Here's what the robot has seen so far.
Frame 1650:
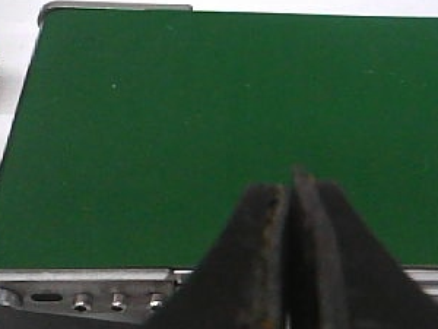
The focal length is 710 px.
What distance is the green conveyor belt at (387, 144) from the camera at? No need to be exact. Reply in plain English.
The green conveyor belt at (387, 144) has a depth from the camera of 32 cm.
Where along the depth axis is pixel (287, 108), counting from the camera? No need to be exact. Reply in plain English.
The estimated depth of pixel (287, 108) from the camera is 34 cm.
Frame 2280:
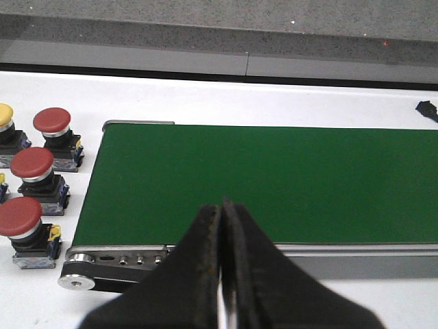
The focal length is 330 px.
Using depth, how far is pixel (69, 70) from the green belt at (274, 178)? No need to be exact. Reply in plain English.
The distance of pixel (69, 70) from the green belt at (274, 178) is about 40 cm.
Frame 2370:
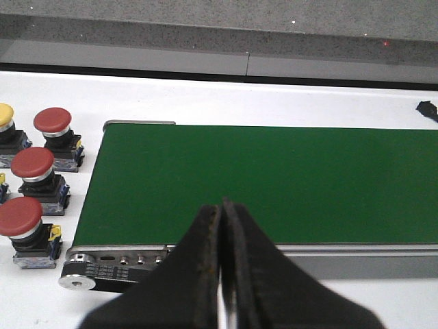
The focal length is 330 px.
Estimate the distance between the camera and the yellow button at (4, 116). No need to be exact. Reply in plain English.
The yellow button at (4, 116) appears at a camera distance of 36 cm.
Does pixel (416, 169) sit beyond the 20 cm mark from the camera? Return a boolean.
True
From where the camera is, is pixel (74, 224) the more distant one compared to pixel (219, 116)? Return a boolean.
False
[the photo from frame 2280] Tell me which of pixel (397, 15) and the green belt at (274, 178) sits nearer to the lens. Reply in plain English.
Of pixel (397, 15) and the green belt at (274, 178), the shallower in depth is the green belt at (274, 178).
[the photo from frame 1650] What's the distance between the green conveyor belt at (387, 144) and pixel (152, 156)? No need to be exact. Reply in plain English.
Between the green conveyor belt at (387, 144) and pixel (152, 156), the distance is 11 cm.
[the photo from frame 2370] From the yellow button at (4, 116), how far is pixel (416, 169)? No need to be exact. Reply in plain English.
Measured in 3D, the distance from the yellow button at (4, 116) to pixel (416, 169) is 44 cm.
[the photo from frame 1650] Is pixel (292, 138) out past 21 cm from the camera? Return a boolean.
True
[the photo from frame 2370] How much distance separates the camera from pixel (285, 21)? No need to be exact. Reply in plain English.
The camera is separated from pixel (285, 21) by 52 cm.
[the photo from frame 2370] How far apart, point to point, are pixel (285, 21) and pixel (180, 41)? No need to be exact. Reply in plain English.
The actual distance between pixel (285, 21) and pixel (180, 41) is close to 17 cm.
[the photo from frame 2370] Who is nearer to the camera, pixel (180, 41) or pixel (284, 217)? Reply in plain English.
When pixel (180, 41) and pixel (284, 217) are compared by distance to the camera, the closer is pixel (284, 217).
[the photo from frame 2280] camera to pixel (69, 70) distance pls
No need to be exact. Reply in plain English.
The distance from the camera to pixel (69, 70) comes out to 55 cm.
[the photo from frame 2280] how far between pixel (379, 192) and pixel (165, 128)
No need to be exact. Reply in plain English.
In the real scene, pixel (379, 192) and pixel (165, 128) are separated by 23 cm, point to point.
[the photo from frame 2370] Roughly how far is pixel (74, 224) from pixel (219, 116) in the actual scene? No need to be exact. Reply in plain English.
The Euclidean distance from pixel (74, 224) to pixel (219, 116) measures 25 cm.
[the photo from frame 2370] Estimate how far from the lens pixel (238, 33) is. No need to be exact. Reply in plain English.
Measured from the camera, pixel (238, 33) is 50 cm away.
